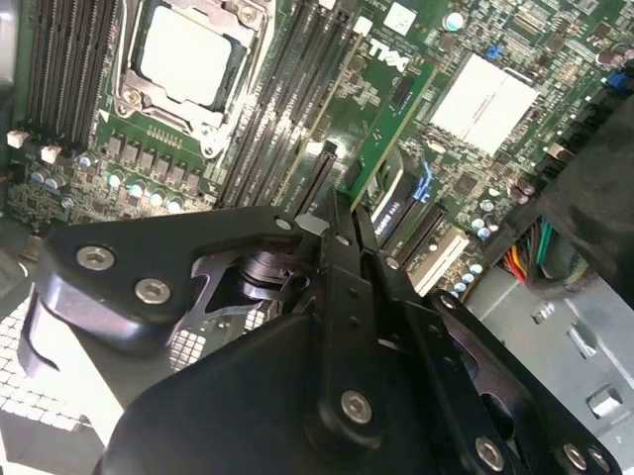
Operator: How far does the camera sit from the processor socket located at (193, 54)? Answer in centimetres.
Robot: 21.2 cm
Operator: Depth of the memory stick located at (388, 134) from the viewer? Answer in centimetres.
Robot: 16.3 cm
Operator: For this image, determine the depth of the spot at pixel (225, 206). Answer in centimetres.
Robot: 26.4 cm
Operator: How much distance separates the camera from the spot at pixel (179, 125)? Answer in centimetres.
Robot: 23.4 cm
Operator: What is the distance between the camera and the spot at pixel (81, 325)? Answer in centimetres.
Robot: 7.0 cm
